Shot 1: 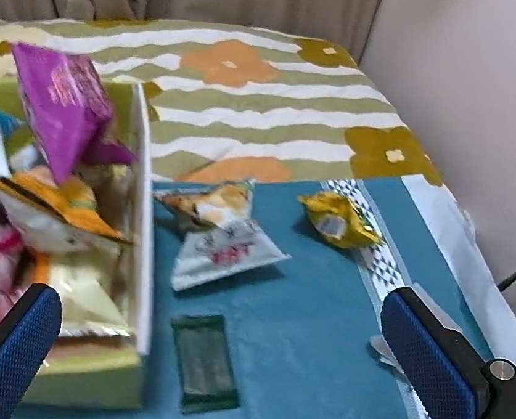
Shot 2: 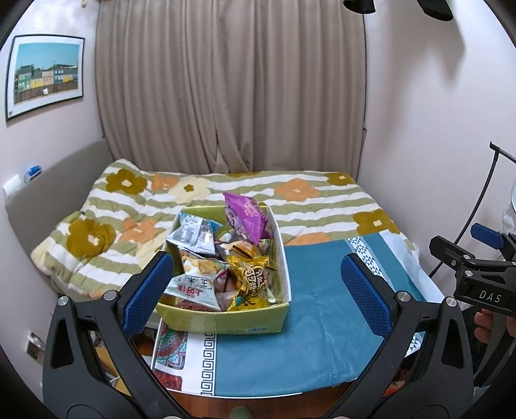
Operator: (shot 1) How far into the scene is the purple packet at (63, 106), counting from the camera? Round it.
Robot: 28 cm
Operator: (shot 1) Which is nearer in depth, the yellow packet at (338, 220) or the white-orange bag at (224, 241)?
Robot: the white-orange bag
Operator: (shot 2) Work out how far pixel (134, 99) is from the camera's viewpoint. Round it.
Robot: 120 cm
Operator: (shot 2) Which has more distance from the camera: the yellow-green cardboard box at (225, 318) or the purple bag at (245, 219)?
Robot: the purple bag
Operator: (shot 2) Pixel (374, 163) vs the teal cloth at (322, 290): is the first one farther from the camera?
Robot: yes
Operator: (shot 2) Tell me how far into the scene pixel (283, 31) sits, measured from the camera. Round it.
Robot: 100 cm
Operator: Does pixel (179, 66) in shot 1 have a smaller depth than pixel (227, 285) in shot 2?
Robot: no
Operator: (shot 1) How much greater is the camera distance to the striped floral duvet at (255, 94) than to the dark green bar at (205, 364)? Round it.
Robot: 74 cm
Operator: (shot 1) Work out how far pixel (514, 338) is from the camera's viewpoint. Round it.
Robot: 39 cm
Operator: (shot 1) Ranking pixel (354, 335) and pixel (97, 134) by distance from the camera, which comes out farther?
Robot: pixel (354, 335)
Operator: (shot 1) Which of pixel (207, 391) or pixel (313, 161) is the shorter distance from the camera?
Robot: pixel (207, 391)
